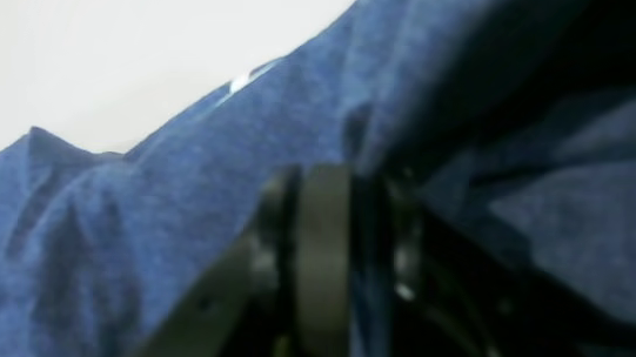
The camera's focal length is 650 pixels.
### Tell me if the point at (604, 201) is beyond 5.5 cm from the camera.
yes

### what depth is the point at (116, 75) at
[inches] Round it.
Somewhere near 9 in.

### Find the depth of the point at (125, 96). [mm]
216 mm, roughly.

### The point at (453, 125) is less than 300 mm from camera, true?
yes

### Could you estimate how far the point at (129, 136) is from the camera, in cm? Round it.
I'd say 21 cm.

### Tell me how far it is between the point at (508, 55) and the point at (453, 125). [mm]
It's about 16 mm.

